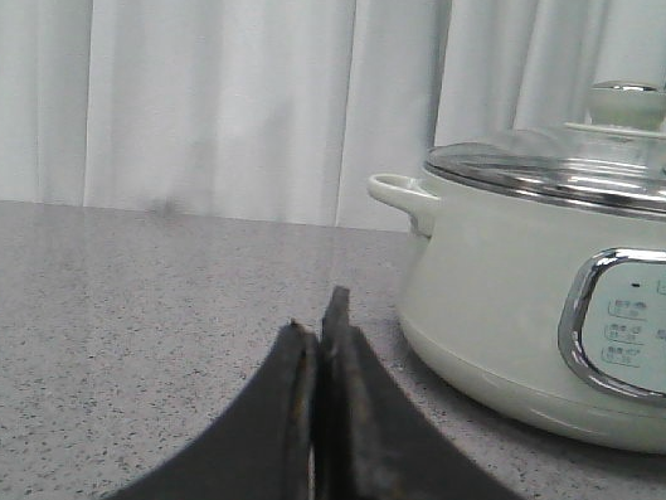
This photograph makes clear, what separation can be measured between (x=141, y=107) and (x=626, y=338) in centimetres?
61.6

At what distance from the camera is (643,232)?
0.290 meters

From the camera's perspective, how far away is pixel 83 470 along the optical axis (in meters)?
0.284

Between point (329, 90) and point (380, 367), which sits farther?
point (329, 90)

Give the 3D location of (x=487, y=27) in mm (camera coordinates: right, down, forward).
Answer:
(185, -267, 736)

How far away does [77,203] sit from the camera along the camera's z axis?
2.541 ft

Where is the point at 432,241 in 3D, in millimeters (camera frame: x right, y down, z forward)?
(59, -5, 369)

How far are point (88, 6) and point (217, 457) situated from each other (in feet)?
2.459

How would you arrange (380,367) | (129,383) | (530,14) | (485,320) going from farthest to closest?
(530,14), (129,383), (485,320), (380,367)

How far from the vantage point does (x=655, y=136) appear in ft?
1.188

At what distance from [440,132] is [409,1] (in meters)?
0.159

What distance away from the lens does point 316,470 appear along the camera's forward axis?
3.94 inches

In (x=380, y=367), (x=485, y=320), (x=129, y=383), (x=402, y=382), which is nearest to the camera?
(x=380, y=367)

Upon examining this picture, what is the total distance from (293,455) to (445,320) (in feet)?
0.960

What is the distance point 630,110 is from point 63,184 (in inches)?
25.36

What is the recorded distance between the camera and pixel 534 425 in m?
0.340

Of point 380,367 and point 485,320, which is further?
point 485,320

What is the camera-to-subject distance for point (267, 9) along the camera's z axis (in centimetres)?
72.1

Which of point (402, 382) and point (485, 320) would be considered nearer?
point (485, 320)

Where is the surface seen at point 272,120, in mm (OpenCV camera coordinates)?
(-75, -161, 758)

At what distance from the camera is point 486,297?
333mm

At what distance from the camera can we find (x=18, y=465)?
283 millimetres

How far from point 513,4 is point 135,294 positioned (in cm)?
55.4
